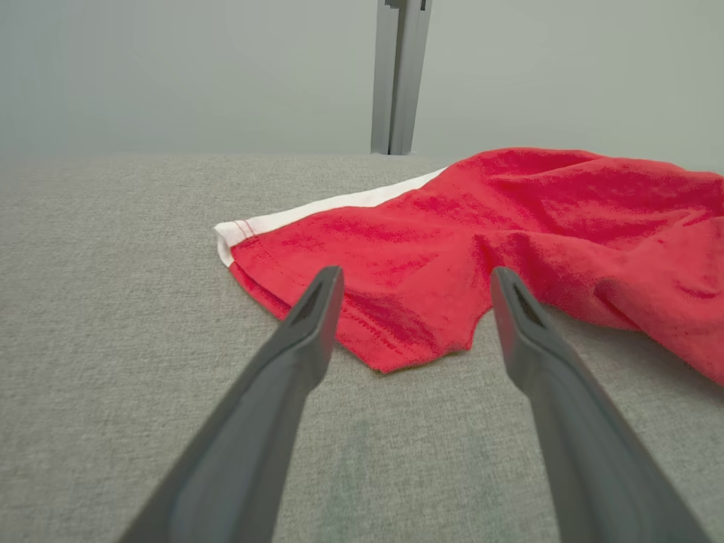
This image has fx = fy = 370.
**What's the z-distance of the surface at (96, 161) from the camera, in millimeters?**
326 millimeters

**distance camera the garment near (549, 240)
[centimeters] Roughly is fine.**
18 centimeters

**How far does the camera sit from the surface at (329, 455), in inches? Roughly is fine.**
6 inches

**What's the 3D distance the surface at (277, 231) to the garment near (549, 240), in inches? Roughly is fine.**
6 inches

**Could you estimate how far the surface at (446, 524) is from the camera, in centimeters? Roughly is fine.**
13 centimeters

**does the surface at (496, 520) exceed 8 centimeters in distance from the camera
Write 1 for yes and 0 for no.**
1

